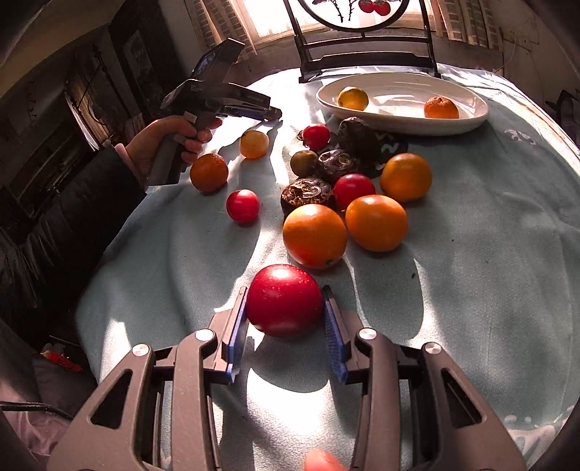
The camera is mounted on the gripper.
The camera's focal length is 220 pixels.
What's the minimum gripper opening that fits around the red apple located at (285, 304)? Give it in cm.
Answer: 3.7
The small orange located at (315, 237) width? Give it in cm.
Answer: 3.6
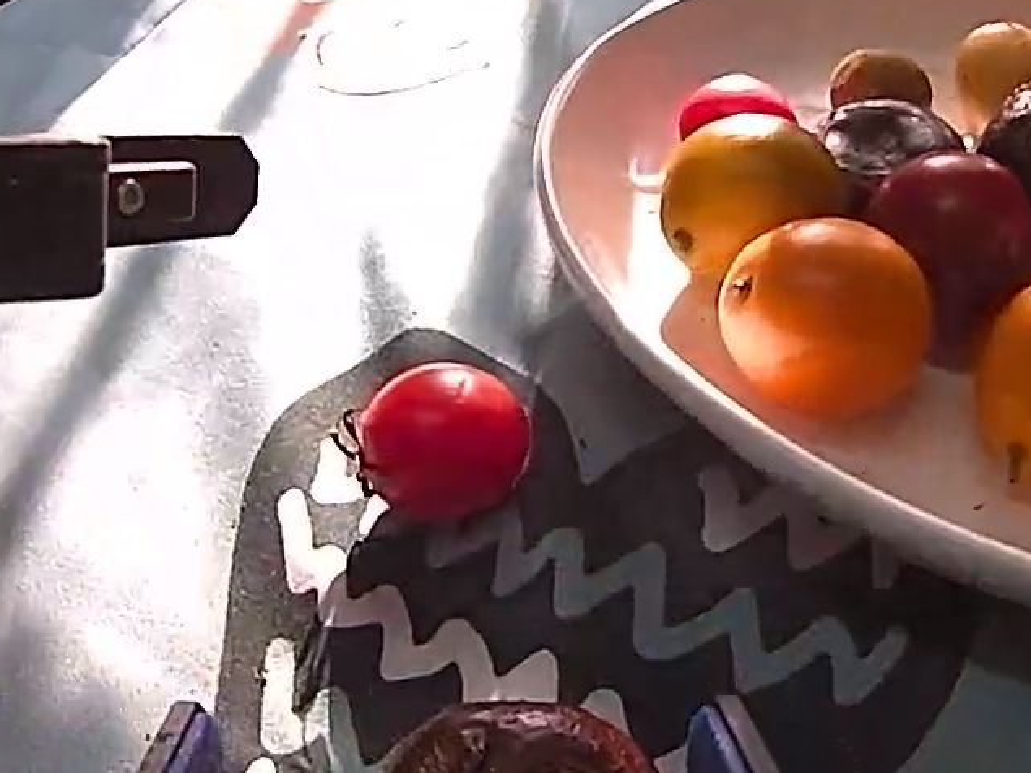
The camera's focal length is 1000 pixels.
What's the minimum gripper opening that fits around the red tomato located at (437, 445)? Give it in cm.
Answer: 3.3
